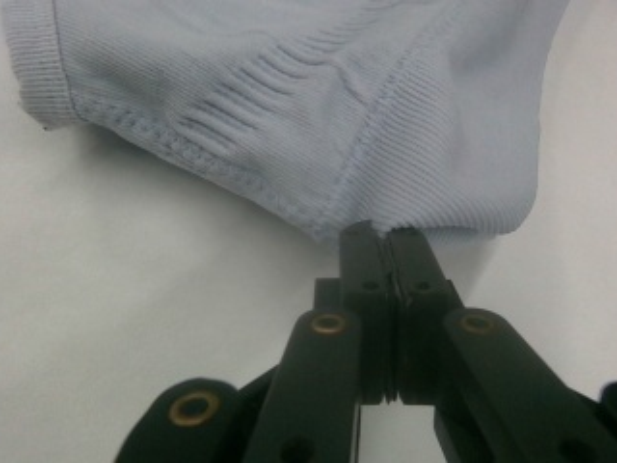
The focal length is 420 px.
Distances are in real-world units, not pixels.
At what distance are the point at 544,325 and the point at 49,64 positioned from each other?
0.17 meters

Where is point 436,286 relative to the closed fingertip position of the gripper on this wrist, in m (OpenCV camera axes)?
(0.007, 0.003, -0.034)

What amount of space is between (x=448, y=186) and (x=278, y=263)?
0.199 ft

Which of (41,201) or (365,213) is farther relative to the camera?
(41,201)

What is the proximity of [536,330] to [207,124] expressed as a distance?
0.441 ft

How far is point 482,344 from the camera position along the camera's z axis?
6.5cm

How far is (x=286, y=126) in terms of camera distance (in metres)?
0.10

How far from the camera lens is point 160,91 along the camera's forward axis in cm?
10.0

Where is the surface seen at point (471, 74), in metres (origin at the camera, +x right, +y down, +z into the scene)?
(0.055, -0.053, 0.137)

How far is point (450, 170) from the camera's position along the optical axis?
10.5cm

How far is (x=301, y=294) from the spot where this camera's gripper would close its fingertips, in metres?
0.03

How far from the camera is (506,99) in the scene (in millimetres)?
147

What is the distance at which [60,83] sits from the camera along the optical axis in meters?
0.10

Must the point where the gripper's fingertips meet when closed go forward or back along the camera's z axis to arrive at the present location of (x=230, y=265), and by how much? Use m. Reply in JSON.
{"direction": "forward", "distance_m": 0.022}

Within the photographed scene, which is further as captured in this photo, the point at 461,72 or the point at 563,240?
the point at 563,240

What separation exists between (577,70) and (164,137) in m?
0.21

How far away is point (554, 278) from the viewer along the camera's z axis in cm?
16.0

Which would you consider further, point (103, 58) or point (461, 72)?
point (461, 72)

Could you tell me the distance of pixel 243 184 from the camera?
4.38 inches

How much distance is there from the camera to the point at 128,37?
98 mm

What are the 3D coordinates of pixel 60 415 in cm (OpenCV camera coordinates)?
(-6.3, 4.7, 11.0)

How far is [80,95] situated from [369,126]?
0.07m

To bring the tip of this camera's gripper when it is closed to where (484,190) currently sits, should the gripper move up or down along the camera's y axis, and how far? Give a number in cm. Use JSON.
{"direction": "up", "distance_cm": 1.9}

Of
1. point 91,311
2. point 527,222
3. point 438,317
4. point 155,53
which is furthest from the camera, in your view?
point 527,222

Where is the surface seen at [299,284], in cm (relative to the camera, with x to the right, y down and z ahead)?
(-0.3, 1.7, 13.6)

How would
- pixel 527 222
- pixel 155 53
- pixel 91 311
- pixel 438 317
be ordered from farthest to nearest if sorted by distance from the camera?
pixel 527 222 > pixel 91 311 > pixel 155 53 > pixel 438 317
